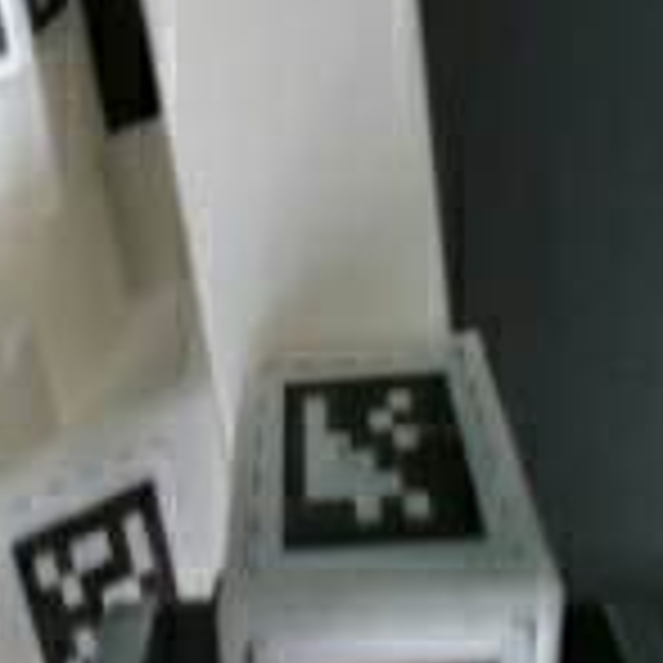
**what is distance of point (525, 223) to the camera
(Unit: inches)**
It's roughly 7.7 inches from the lens.

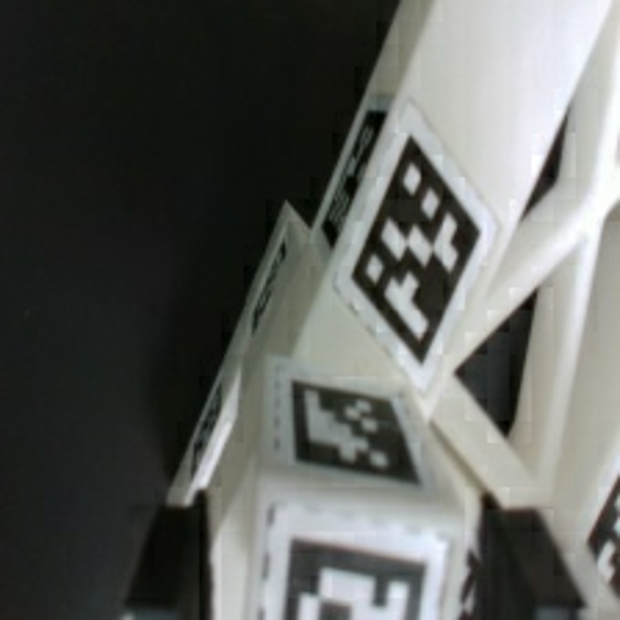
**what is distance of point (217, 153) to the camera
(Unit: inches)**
It's roughly 7.0 inches from the lens.

